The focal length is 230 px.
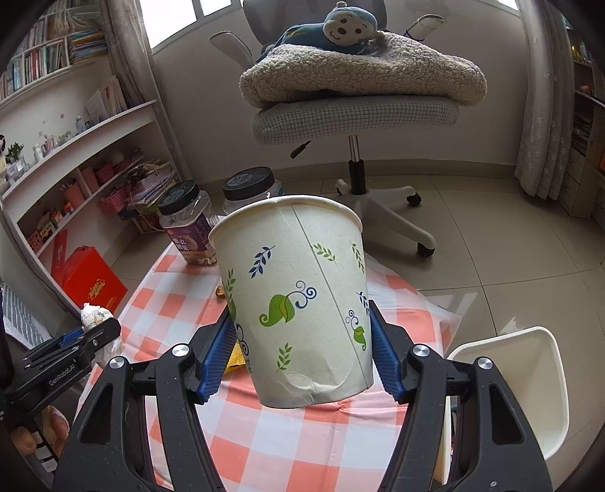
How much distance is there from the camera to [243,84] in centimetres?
37.5

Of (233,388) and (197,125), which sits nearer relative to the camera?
(233,388)

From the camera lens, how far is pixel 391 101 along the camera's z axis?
0.350m

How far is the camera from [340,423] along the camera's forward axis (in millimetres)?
213

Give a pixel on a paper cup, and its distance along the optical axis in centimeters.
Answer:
[299,299], 8.2 centimeters

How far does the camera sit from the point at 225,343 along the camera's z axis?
90mm

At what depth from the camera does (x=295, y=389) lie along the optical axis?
7.3cm

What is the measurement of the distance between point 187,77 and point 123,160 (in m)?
0.611

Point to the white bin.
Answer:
[529,382]

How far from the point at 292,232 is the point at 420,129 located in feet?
1.496

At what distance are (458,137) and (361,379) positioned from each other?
1.331 meters

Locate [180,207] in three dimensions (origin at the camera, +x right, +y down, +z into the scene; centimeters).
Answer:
(-22.6, -7.5, 38.6)

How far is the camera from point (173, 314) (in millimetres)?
393

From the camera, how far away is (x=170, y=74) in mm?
896

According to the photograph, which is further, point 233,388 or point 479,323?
point 479,323

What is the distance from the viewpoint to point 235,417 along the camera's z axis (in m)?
0.237

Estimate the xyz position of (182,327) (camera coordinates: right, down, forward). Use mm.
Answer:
(-218, 145, 364)

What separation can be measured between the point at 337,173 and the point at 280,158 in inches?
13.05

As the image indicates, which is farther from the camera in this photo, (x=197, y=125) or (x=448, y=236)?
(x=197, y=125)
